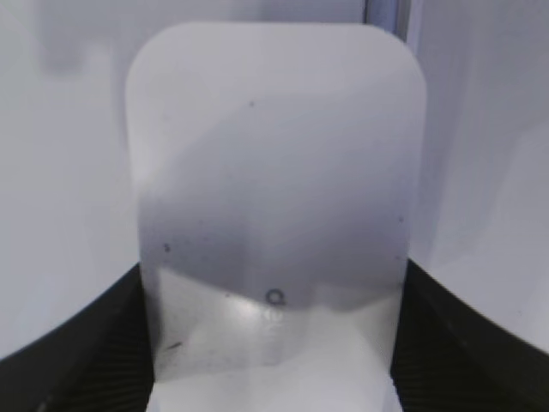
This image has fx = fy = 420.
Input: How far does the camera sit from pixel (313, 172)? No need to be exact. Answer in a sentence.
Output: Pixel (313, 172) lies at roughly 0.09 m from the camera.
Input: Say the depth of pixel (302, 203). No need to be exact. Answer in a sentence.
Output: The distance from the camera to pixel (302, 203) is 0.09 m.
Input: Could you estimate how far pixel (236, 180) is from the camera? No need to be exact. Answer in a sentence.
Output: As far as I can tell, pixel (236, 180) is 0.09 m from the camera.
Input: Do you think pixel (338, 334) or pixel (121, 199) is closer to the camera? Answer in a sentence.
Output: Between pixel (121, 199) and pixel (338, 334), the nearer to the camera turns out to be pixel (338, 334).
